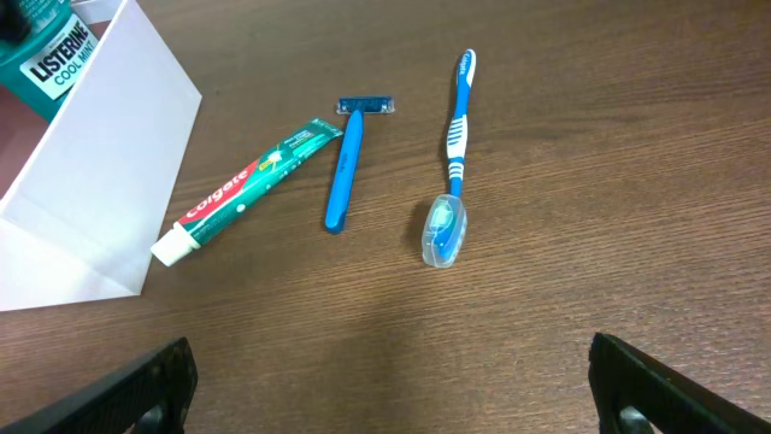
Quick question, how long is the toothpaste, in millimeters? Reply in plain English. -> In real life, the toothpaste is about 142 mm long.
